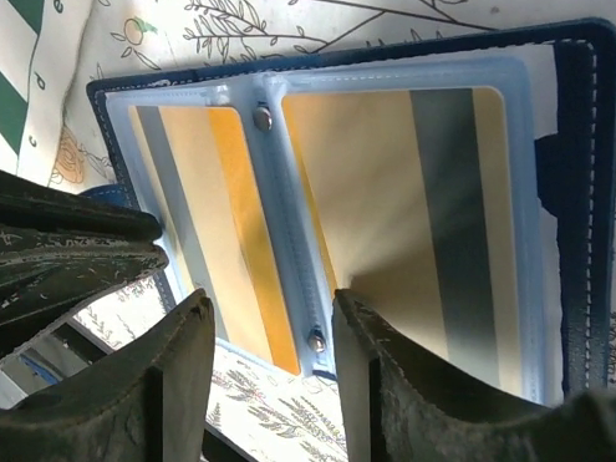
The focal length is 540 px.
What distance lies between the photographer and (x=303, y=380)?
0.194 meters

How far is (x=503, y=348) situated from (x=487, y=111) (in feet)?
0.182

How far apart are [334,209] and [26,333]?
0.110 metres

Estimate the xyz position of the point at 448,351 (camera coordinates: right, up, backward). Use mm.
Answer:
(35, -30, -137)

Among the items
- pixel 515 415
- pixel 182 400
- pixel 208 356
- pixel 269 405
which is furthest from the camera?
pixel 269 405

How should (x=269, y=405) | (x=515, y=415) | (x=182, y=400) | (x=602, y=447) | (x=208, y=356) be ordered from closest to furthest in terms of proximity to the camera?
(x=602, y=447)
(x=515, y=415)
(x=182, y=400)
(x=208, y=356)
(x=269, y=405)

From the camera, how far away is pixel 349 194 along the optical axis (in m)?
0.133

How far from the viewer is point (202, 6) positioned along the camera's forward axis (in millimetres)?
141

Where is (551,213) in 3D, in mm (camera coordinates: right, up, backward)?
(48, 3, -109)

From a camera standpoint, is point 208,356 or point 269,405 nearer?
point 208,356

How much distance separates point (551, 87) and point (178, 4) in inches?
3.89

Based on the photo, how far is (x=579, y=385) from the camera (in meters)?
0.123

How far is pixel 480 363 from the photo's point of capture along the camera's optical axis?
0.133 metres

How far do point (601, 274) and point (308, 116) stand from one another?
0.072m

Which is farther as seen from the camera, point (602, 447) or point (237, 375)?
point (237, 375)

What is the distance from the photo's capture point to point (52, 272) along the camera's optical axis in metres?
0.161

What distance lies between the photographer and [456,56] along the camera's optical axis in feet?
0.353

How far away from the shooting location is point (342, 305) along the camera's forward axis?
0.126 metres

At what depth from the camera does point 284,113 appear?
13.4 cm

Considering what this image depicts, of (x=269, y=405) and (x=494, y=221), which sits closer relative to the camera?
(x=494, y=221)

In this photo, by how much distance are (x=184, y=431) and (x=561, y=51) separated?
97 mm

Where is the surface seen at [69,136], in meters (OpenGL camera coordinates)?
(-0.096, 0.038, -0.210)

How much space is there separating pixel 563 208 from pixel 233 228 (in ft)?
0.297
